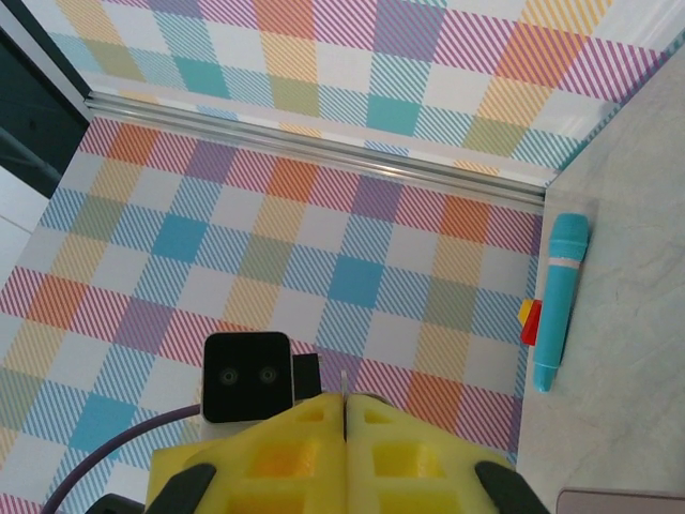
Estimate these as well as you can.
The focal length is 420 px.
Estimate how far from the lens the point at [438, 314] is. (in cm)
75.5 centimeters.
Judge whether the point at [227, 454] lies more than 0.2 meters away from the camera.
No.
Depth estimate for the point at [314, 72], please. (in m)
0.683 meters.
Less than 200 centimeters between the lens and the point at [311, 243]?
Yes.
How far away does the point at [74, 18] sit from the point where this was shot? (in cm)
71.9 centimeters.
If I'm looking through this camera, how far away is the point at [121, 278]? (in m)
0.789 meters.
